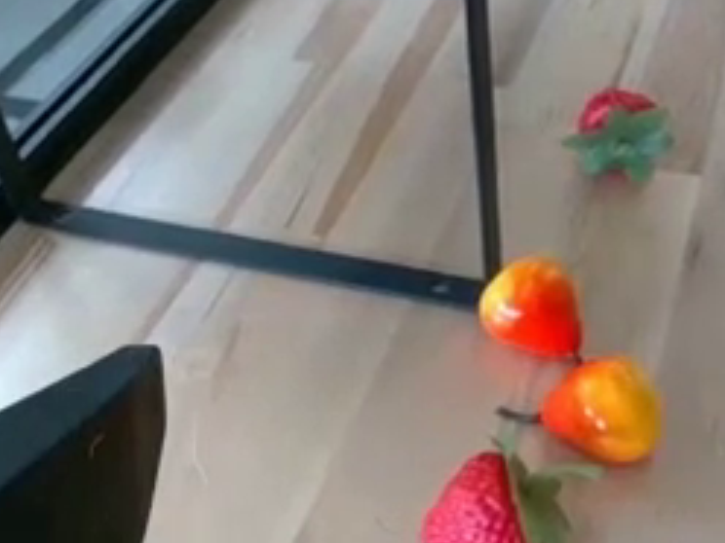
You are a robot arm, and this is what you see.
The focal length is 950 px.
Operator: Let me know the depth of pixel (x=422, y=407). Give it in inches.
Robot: Its depth is about 12.4 in.
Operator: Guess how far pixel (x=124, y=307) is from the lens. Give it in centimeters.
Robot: Looks like 36.8 cm.
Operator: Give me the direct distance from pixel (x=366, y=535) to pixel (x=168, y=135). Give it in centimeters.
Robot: Approximately 23.6 cm.
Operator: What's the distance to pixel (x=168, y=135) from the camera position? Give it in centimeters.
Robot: Close to 44.7 cm.
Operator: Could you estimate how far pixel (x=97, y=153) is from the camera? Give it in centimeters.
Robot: About 44.5 cm.
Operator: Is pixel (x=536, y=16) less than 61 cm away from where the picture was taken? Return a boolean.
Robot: True
